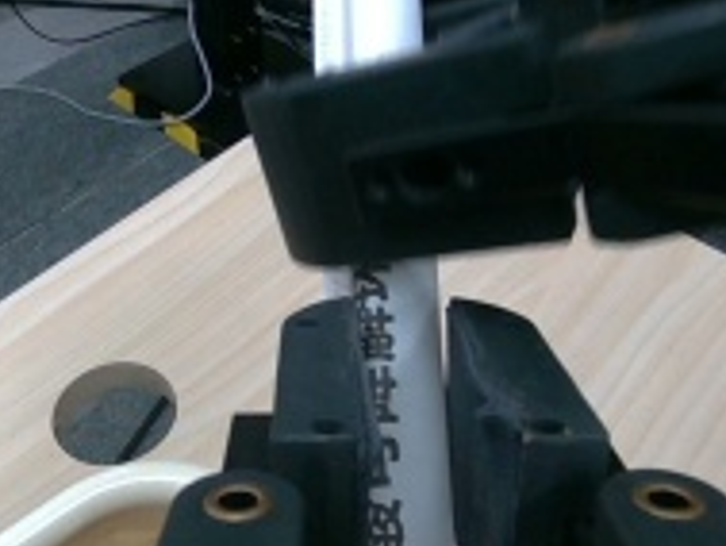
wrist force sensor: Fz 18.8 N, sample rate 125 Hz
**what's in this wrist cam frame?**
A black gripper's jaws are around a white tube with dark printed characters, with another black gripper-like part across it, above a light wood-grain table with a round hole.

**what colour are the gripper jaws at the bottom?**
They're black.

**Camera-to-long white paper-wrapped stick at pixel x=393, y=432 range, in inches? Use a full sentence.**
From the lens, the long white paper-wrapped stick at pixel x=393, y=432 is about 3.7 in away.

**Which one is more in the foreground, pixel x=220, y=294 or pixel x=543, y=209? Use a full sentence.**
Of pixel x=220, y=294 and pixel x=543, y=209, the lower depth value goes to pixel x=543, y=209.

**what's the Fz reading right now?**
18.8 N

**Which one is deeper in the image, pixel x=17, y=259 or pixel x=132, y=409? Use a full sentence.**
Of the two, pixel x=132, y=409 and pixel x=17, y=259, the farther is pixel x=17, y=259.

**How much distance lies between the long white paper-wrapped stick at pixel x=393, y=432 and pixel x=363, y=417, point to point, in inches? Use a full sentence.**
A straight line from the long white paper-wrapped stick at pixel x=393, y=432 to pixel x=363, y=417 would be 0.7 in long.

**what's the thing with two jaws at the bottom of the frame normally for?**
Gripping and holding objects.

